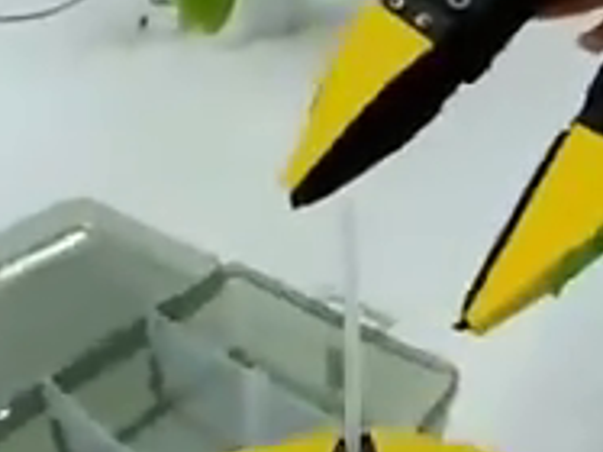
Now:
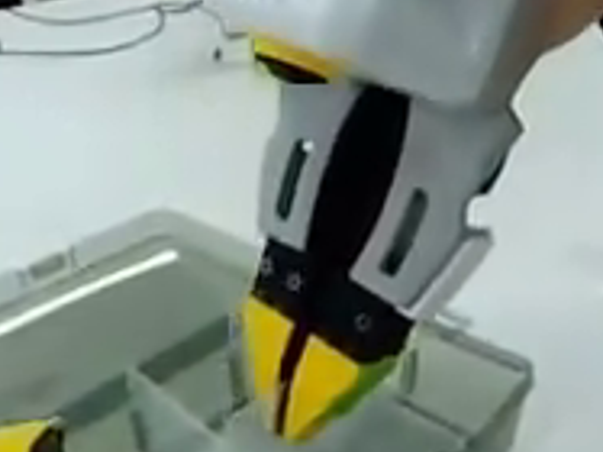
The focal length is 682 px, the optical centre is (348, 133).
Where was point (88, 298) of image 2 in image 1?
[4, 297]
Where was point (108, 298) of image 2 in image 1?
[24, 297]
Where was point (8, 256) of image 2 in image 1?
out of view
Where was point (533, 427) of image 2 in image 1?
[458, 434]
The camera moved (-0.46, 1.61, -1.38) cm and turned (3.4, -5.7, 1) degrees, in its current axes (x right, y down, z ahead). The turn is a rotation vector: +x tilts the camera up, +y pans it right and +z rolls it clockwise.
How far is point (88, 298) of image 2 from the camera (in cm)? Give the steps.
In image 1: (4, 297)
Lens distortion: too large to triangulate
Depth by eye ≈ 30.4 cm
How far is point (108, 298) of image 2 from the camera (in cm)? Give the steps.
In image 1: (24, 297)
Lens distortion: too large to triangulate
Depth by eye ≈ 30.6 cm
